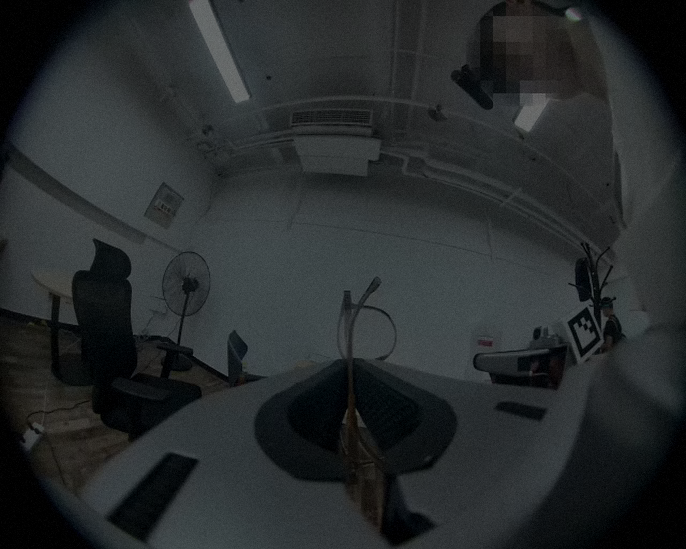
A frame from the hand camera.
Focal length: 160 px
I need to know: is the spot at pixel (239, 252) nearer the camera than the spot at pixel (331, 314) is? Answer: No.
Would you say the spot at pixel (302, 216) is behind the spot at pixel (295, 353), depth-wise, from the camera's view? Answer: Yes.
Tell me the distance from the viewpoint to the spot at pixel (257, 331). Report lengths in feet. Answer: 5.2 feet.
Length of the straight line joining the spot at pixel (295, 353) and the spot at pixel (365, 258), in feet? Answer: 4.1 feet.
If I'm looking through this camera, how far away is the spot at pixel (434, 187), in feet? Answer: 6.4 feet.
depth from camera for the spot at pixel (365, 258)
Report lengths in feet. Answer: 5.7 feet.
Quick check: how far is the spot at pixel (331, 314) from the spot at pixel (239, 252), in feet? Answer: 4.7 feet.
